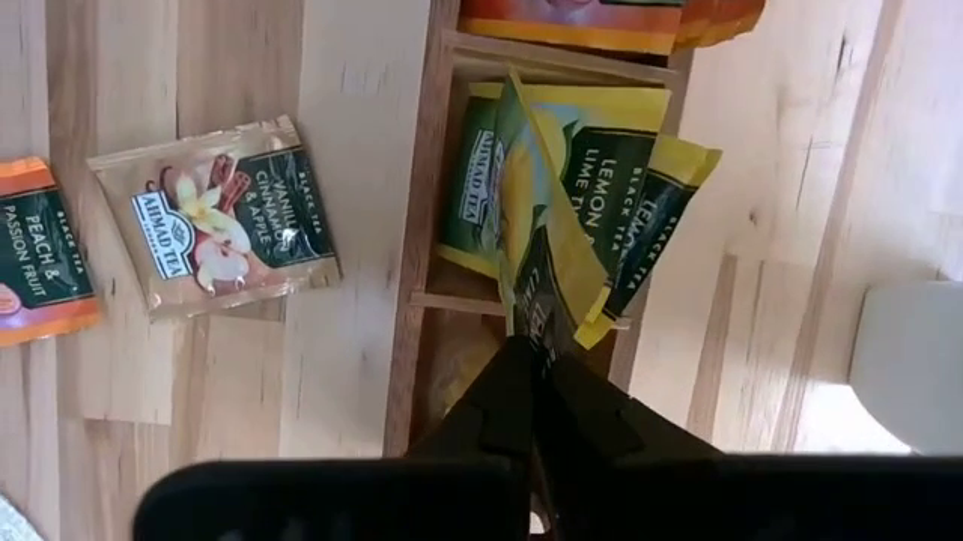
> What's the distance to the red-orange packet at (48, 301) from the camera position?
184 mm
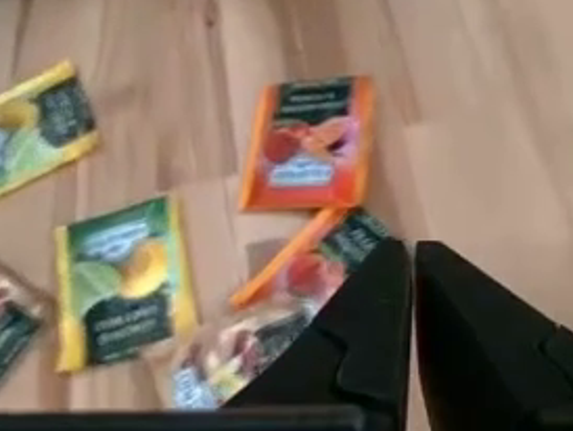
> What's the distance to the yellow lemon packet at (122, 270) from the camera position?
329 mm
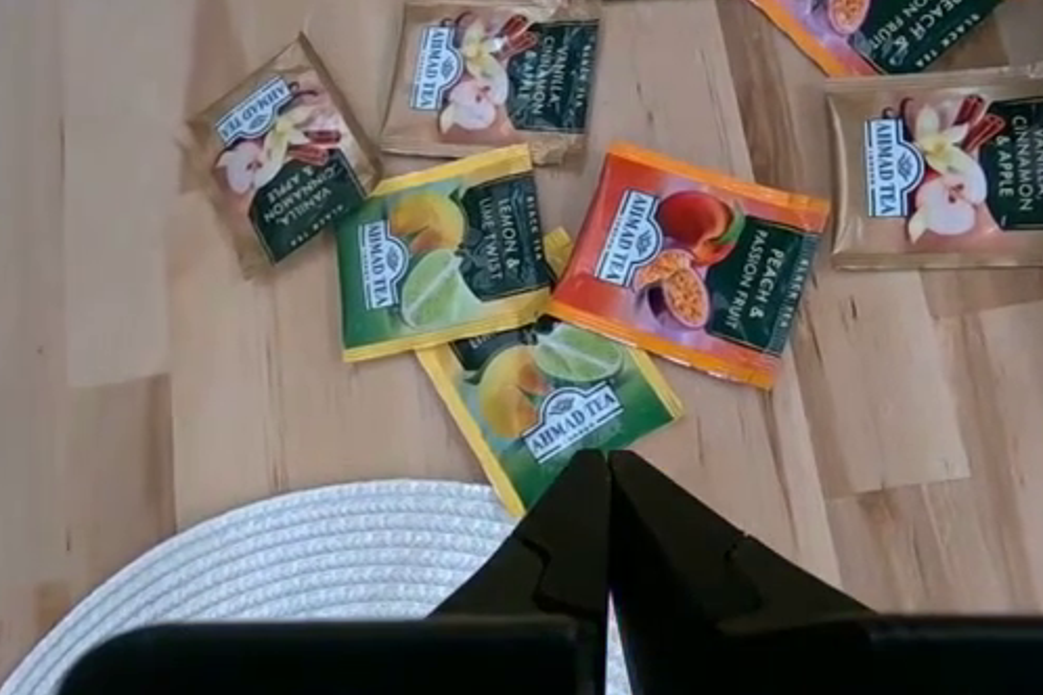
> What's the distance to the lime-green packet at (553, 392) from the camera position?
221 mm
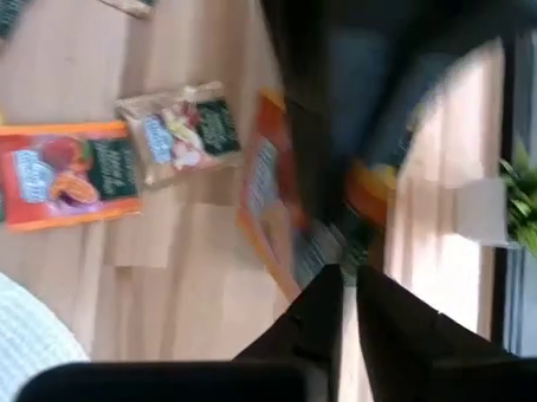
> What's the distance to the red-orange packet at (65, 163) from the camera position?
245 mm
